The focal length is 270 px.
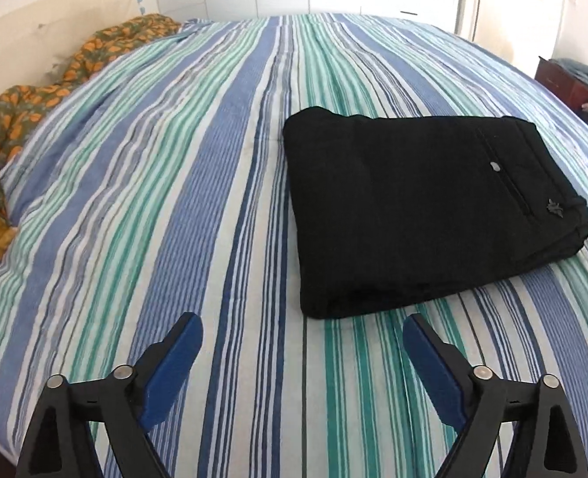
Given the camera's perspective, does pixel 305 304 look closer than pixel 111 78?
Yes

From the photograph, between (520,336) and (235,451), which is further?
(520,336)

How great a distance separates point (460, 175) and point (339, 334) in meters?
0.168

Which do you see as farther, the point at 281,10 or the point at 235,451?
the point at 281,10

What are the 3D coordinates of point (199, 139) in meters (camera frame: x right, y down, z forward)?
(-0.120, -0.126, 0.313)

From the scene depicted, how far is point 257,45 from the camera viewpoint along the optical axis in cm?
62.7

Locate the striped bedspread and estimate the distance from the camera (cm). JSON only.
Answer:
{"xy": [199, 195], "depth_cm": 25.6}

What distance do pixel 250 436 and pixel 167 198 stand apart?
0.229 metres

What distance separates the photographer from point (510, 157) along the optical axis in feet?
0.657

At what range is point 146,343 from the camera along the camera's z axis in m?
0.163

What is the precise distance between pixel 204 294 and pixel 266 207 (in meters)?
0.096

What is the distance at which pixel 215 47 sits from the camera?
647 mm

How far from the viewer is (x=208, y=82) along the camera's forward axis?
432mm

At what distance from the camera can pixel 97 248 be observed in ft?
0.730

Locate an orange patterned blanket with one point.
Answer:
[5,125]

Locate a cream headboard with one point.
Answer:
(19, 29)

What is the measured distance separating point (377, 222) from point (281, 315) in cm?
8.9

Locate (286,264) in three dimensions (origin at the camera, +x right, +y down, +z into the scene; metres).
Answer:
(-0.005, 0.019, 0.200)

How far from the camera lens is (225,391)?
0.465 ft

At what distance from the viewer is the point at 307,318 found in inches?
6.83
